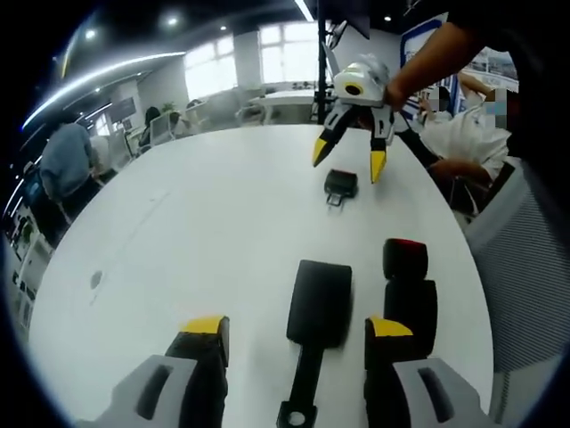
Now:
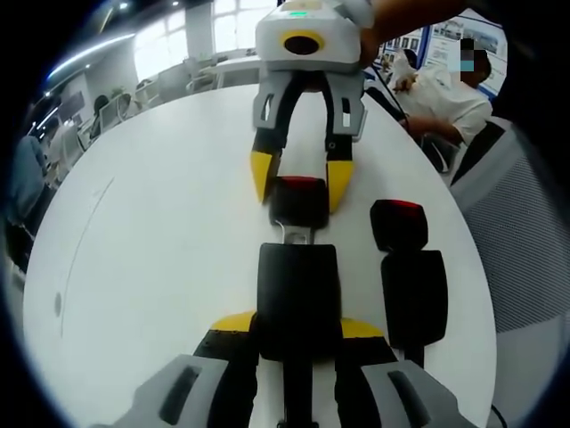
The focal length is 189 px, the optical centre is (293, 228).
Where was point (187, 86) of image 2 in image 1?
[236, 114]
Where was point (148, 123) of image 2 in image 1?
[203, 147]
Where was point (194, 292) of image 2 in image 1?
[239, 291]
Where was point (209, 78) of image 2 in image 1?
[257, 108]
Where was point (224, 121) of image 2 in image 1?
[274, 160]
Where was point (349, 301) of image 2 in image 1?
[357, 314]
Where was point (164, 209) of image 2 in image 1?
[220, 226]
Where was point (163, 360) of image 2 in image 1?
hidden
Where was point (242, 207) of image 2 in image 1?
[285, 235]
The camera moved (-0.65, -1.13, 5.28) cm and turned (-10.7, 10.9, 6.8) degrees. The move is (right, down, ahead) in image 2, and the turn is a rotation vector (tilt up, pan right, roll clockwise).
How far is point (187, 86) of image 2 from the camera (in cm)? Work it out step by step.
In image 1: (236, 114)
Lens distortion: too large to triangulate
Estimated depth ≈ 158.7 cm
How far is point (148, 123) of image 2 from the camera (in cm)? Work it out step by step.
In image 1: (203, 147)
Lens distortion: too large to triangulate
Estimated depth ≈ 35.9 cm
